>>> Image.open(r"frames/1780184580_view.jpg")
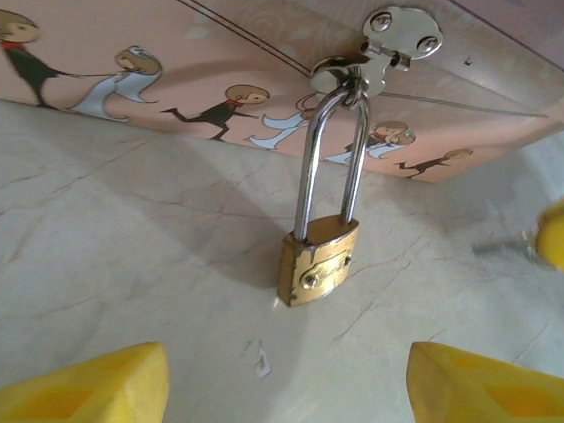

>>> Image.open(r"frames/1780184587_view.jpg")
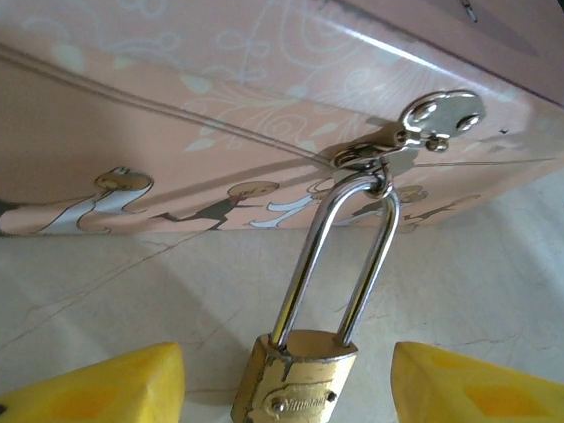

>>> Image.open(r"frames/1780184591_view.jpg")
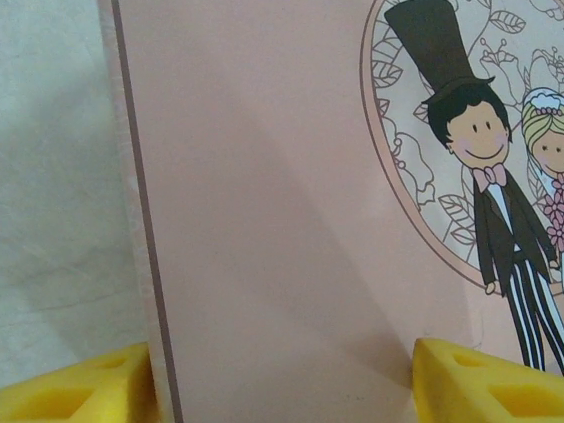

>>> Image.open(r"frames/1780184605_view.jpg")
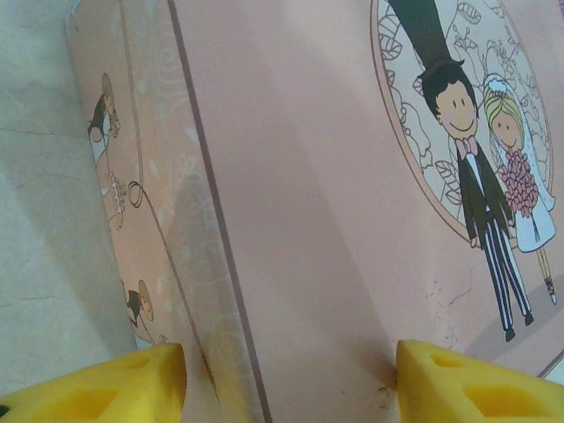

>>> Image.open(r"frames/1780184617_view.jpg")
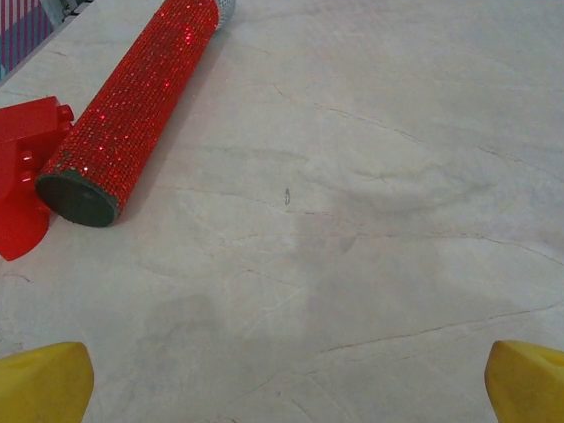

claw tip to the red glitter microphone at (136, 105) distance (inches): 6.3
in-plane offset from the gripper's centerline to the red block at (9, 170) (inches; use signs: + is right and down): [-4.9, -0.5]
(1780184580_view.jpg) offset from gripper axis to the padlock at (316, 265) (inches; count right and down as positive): [+0.4, -0.1]
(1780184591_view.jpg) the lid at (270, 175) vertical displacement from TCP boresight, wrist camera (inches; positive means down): -1.6
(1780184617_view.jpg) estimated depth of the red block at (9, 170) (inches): 6.9
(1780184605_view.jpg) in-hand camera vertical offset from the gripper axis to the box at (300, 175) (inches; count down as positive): -1.6
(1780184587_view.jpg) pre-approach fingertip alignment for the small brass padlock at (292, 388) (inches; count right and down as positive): [+0.0, +0.4]
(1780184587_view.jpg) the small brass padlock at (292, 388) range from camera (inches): 3.9
